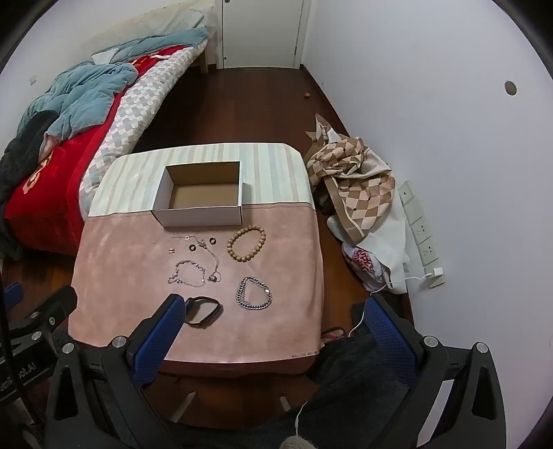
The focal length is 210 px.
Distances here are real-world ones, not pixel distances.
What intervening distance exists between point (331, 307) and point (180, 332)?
0.64m

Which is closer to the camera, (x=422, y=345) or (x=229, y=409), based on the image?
(x=422, y=345)

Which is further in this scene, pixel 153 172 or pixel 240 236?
pixel 153 172

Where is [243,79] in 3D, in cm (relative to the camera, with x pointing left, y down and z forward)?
(30.8, -154.2, 168.0)

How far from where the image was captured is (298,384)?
2.208 feet

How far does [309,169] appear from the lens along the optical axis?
2.926 ft

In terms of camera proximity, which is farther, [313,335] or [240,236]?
[240,236]

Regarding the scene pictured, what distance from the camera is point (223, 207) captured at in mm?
381

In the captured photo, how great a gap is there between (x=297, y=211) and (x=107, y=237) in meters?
0.47

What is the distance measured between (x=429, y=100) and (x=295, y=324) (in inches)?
34.58

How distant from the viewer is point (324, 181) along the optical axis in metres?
0.82

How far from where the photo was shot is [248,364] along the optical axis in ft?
1.08

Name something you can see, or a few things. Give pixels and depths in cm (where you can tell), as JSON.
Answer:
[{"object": "open white cardboard box", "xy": [197, 214], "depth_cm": 39.6}, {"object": "power strip", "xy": [420, 228], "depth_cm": 70.5}, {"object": "black band", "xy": [203, 311]}, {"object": "wooden bead bracelet", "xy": [246, 244]}, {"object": "thick silver chain bracelet", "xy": [254, 293]}]

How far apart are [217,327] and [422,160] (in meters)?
0.87

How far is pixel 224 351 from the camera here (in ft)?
1.09

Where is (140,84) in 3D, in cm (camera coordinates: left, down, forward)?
(67.1, -75.6, 70.2)

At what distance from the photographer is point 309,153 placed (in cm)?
99.0

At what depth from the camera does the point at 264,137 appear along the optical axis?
1.26 meters
